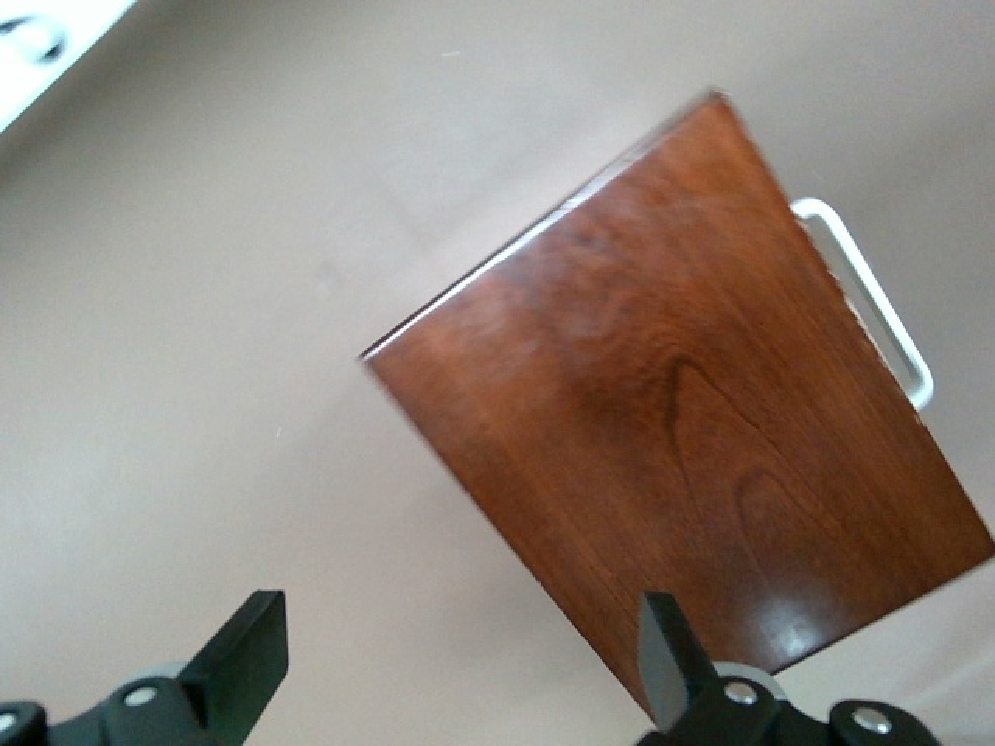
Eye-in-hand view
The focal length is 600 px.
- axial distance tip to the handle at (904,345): 10 inches
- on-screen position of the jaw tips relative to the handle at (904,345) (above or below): Below
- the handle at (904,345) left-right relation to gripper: Right
